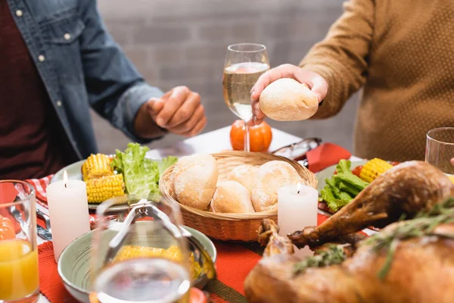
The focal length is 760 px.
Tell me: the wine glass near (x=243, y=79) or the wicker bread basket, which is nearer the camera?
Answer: the wicker bread basket
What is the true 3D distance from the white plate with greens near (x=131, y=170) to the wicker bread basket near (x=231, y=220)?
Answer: 0.35 metres
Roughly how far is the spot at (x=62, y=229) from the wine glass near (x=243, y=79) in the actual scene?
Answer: 0.48 metres
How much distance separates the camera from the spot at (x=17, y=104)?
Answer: 1.70 metres
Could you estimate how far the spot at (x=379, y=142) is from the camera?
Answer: 1.83 metres
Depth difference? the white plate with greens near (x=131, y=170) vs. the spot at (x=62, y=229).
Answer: 0.27 metres
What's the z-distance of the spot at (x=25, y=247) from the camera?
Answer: 1.02 metres
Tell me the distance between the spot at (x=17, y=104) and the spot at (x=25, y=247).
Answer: 0.75 metres
